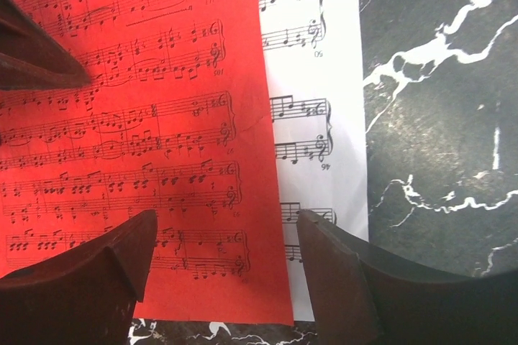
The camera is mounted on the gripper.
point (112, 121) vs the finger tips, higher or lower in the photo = Higher.
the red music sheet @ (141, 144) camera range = 175 mm.
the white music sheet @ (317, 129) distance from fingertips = 63 mm.
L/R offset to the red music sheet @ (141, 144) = Left: 42 mm.
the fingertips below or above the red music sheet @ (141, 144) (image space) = Below.
